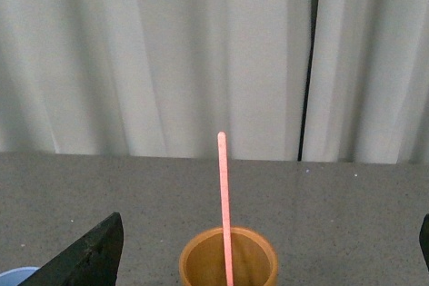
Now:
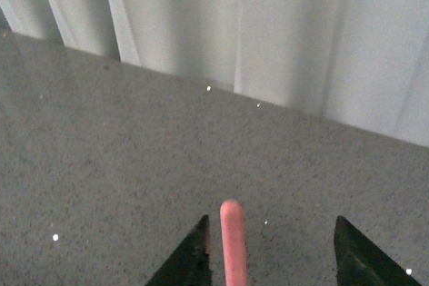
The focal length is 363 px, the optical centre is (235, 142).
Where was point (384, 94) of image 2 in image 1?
[150, 130]
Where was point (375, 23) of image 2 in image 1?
[127, 87]
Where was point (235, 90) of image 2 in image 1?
[55, 151]
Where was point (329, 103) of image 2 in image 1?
[125, 146]
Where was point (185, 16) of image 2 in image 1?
[5, 104]
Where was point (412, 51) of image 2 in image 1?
[151, 99]
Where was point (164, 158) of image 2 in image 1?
out of view
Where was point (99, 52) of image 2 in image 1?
out of view
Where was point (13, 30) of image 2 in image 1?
out of view
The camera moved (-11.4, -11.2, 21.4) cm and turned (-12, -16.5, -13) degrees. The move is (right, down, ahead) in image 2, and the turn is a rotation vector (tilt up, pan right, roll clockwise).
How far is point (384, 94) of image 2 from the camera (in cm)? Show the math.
In image 1: (150, 130)
Lens distortion: small
Without the rotation = (150, 130) rotated by (12, 16.5, 13) degrees = (268, 46)
Disparity in x = 268 - 384 = -116 px
Pixels from centre = 268 - 235 = 33 px
Depth = (focal length * move right - pixels from centre * move ahead) / disparity = (363 * (-11.4) - 33 * 21.4) / (-116) = (-4138.2 - 706.2) / (-116) = -4844.4 / (-116) = 41.8 cm
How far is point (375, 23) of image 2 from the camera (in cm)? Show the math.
In image 1: (127, 87)
Lens distortion: small
Without the rotation = (127, 87) rotated by (12, 16.5, 13) degrees = (255, -3)
Disparity in x = 255 - 375 = -120 px
Pixels from centre = 255 - 235 = 20 px
Depth = (focal length * move right - pixels from centre * move ahead) / disparity = (363 * (-11.4) - 20 * 21.4) / (-120) = (-4138.2 - 428) / (-120) = -4566.2 / (-120) = 38.1 cm
